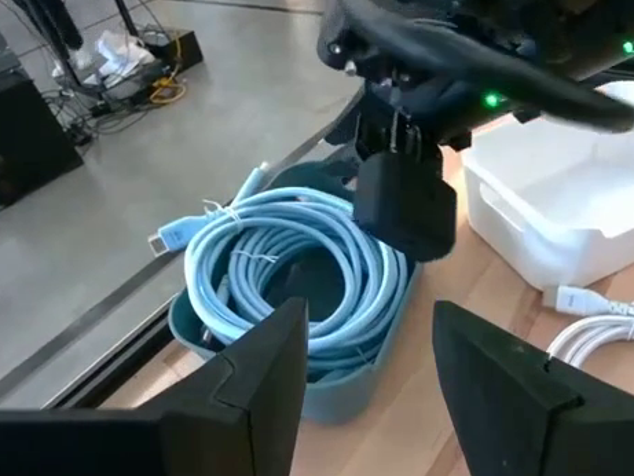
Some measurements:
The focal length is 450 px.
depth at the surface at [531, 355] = 7 cm
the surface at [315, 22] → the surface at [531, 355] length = 413 cm
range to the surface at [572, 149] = 44 cm
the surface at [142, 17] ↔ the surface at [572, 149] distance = 420 cm
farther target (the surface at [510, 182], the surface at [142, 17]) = the surface at [142, 17]
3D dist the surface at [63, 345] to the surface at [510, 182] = 175 cm
